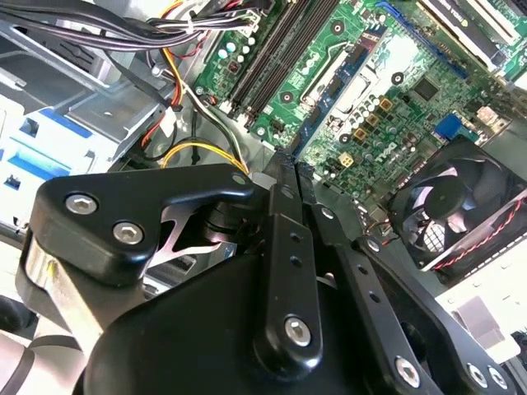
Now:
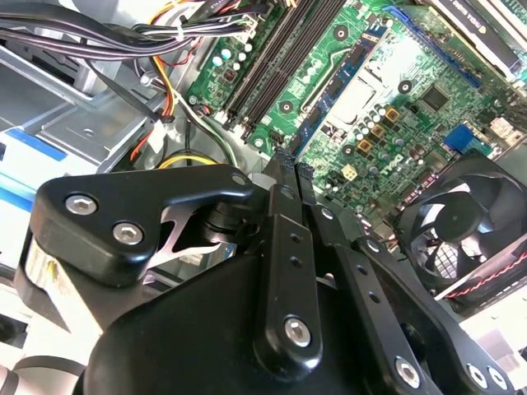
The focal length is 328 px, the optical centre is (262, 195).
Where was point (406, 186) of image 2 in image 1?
[399, 173]
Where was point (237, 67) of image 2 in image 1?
[241, 59]
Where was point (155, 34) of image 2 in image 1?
[167, 28]
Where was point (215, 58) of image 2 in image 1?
[220, 50]
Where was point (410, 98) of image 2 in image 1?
[402, 89]
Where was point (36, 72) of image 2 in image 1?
[59, 61]
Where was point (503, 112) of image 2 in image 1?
[489, 102]
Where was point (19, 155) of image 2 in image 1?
[50, 132]
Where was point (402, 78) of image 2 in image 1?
[394, 70]
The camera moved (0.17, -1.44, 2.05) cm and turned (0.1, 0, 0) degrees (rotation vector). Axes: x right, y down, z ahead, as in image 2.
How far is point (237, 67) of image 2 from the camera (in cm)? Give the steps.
Match in image 1: (241, 59)
Lens distortion: small
With the camera's turn undone = (241, 59) rotated by (-0.1, 0, 0) degrees = (241, 60)
Disparity in y = 60 - 67 = -7 px, too small to triangulate
Estimated depth ~ 26.8 cm
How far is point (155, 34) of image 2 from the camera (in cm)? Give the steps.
Match in image 1: (167, 28)
Lens distortion: small
With the camera's turn undone = (167, 28) rotated by (-0.1, 0, 0) degrees = (167, 29)
Disparity in x = 167 - 155 = 12 px
Pixels from centre = 167 - 262 = -95 px
Depth = (focal length * move right - pixels from centre * move ahead) / disparity = (328 * 0.17 - (-95) * 2.05) / 12 = (55.76 - (-194.75)) / 12 = 250.51 / 12 = 20.9 cm
